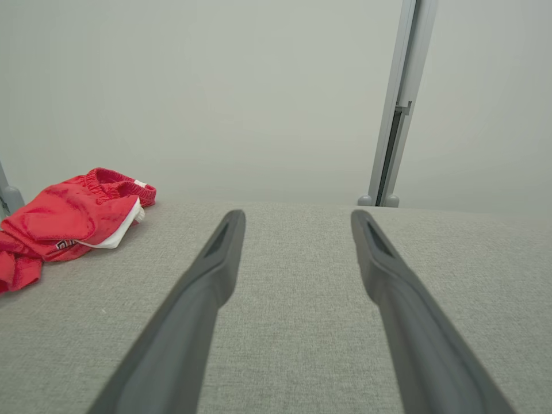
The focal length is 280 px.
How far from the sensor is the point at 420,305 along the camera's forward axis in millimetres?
63

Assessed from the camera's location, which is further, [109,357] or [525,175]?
[525,175]

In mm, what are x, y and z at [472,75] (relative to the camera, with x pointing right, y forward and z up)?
(484, 628, 327)

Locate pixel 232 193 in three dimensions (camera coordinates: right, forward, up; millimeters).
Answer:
(-121, 806, 39)

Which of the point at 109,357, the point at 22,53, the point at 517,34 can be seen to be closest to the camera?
the point at 109,357

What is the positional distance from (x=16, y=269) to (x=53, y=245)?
3.8 centimetres

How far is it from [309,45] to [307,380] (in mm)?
653

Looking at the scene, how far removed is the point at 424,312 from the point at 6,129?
1027 millimetres

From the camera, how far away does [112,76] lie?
68.5 cm

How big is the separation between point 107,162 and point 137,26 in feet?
1.15

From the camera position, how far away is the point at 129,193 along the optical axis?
42.7cm

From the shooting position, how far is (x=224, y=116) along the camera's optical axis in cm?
71.1

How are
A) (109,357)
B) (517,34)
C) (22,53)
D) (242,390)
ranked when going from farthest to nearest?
1. (22,53)
2. (517,34)
3. (109,357)
4. (242,390)

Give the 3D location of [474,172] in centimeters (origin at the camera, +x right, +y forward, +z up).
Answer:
(56.3, 74.0, 9.9)

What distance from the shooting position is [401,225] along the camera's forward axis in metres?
0.40

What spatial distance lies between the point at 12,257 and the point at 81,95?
55.5 centimetres

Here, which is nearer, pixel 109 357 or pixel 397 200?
pixel 109 357

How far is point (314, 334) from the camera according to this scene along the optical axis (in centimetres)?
23.3

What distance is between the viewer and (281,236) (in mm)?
367

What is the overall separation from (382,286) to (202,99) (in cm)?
71.5

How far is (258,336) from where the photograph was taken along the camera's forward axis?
0.766 ft

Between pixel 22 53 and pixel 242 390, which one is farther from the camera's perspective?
pixel 22 53

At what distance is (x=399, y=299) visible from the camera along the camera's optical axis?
6.6 centimetres
